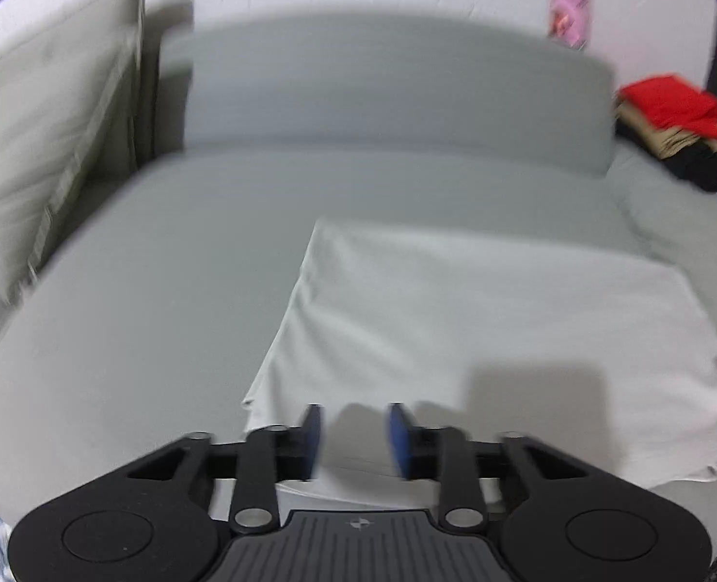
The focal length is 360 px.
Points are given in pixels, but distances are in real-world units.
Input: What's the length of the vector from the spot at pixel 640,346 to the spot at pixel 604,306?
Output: 2 in
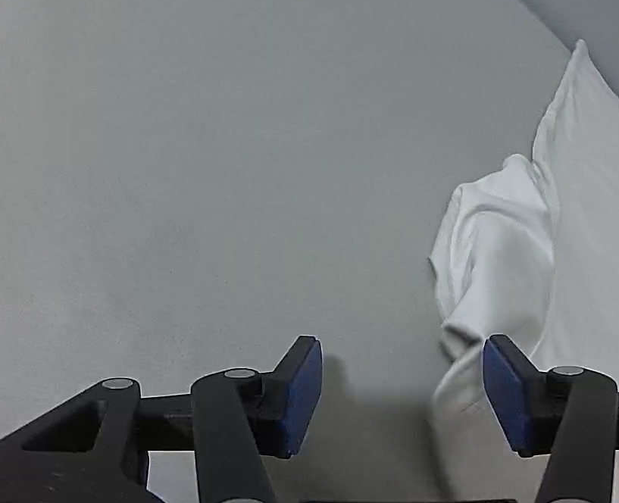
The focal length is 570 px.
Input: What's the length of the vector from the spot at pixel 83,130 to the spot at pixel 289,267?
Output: 4 in
